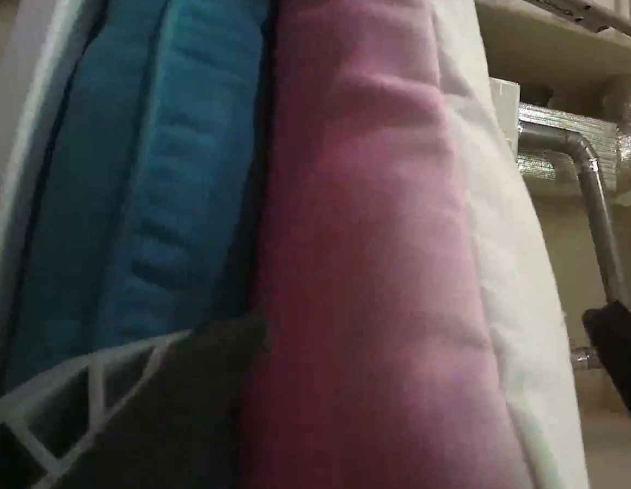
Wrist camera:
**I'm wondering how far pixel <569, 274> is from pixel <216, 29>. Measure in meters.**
From pixel <216, 29> to pixel <569, 274> it is 2.823m.

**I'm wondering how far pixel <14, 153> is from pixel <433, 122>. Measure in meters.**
From pixel <433, 122> to pixel <14, 153> it is 0.153m.

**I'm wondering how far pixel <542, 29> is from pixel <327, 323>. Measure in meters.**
From pixel <327, 323> to pixel <542, 29> it is 2.177m.

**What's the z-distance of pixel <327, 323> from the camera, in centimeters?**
Relative to the camera, pixel <327, 323> sits at a depth of 15.7cm.

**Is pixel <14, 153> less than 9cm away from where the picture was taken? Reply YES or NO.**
NO

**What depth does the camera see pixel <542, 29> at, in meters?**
The range from the camera to pixel <542, 29> is 1.932m.

